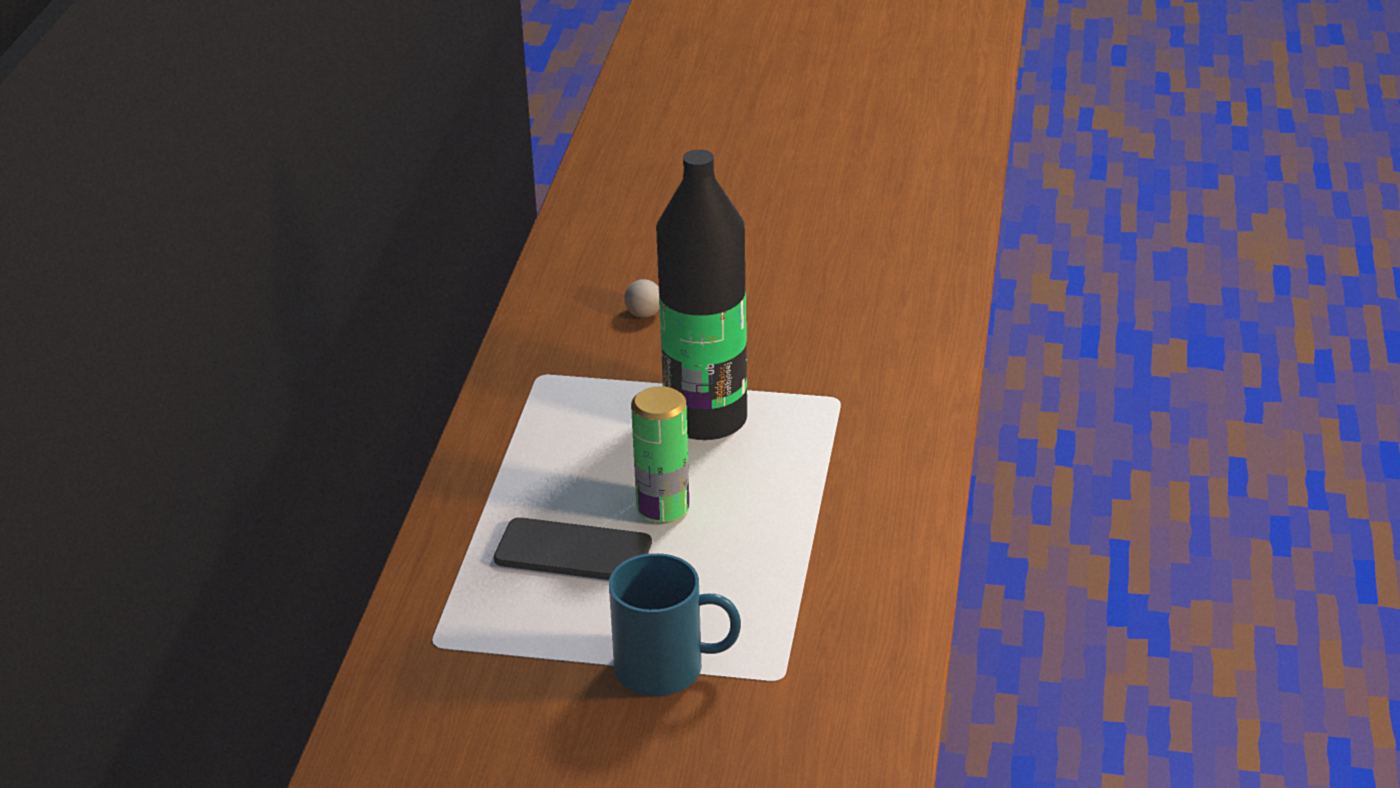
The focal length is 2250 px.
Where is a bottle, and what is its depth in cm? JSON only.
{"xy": [703, 301], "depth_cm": 223.5}
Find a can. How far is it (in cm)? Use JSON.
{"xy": [660, 454], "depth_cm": 217.1}
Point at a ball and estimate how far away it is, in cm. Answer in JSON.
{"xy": [642, 298], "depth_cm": 249.8}
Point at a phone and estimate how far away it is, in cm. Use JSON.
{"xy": [568, 547], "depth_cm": 218.6}
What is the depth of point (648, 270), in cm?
260.7
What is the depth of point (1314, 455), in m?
3.55
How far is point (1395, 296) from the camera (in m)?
3.91
